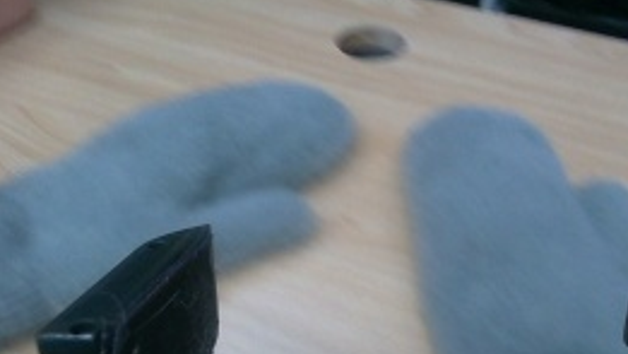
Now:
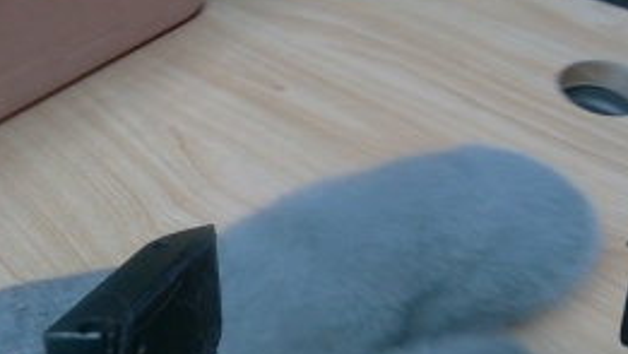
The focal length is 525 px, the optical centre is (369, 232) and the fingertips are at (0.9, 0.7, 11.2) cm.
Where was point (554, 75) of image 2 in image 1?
[332, 37]
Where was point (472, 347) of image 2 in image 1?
[258, 198]
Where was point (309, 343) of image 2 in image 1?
[133, 201]
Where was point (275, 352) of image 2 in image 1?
[107, 210]
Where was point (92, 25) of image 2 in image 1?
out of view
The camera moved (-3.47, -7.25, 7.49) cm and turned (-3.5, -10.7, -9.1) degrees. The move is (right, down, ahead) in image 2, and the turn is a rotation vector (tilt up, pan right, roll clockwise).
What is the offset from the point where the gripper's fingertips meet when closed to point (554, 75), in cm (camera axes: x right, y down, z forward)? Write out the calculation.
In image 1: (332, 37)
Lens distortion: small
With the camera's turn undone = (332, 37) rotated by (3.5, 10.7, 9.1) degrees = (466, 2)
Disparity in x = 466 - 554 = -88 px
Pixels from centre = 466 - 369 = 97 px
Depth = (focal length · move right - pixels from centre · move ahead) / disparity = (525 · (-3.47) - 97 · 7.49) / (-88) = (-1821.75 - 726.53) / (-88) = -2548.28 / (-88) = 29.0 cm
Right of the camera = (x - centre x) · depth / focal length = (554 - 369) · 29.0 / 525 = 10.2 cm
Down from the camera = (y - centre y) · depth / focal length = (75 - 232) · 29.0 / 525 = -8.7 cm
Offset = (right, down, depth) - fingertips = (10.2, -8.7, 29.0) - (0.9, 0.7, 11.2) = (9.3, -9.4, 17.8) cm
If I closed now, would that point be between the fingertips? no
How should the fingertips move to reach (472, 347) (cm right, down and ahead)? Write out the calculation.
In image 1: (258, 198)
Lens distortion: small
With the camera's turn undone = (258, 198) rotated by (3.5, 10.7, 9.1) degrees = (366, 157)
Disparity in y = 157 - 347 = -190 px
Pixels from centre = 157 - 232 = -75 px
Depth = (focal length · move down - pixels from centre · move ahead) / disparity = (525 · (-7.25) - (-75) · 7.49) / (-190) = (-3806.25 - (-561.75)) / (-190) = -3244.5 / (-190) = 17.1 cm
Right of the camera = (x - centre x) · depth / focal length = (472 - 369) · 17.1 / 525 = 3.4 cm
Down from the camera = (y - centre y) · depth / focal length = (347 - 232) · 17.1 / 525 = 3.7 cm
Offset = (right, down, depth) - fingertips = (3.4, 3.7, 17.1) - (0.9, 0.7, 11.2) = (2.5, 3.0, 5.9) cm
If I closed now, would that point be between the fingertips? no
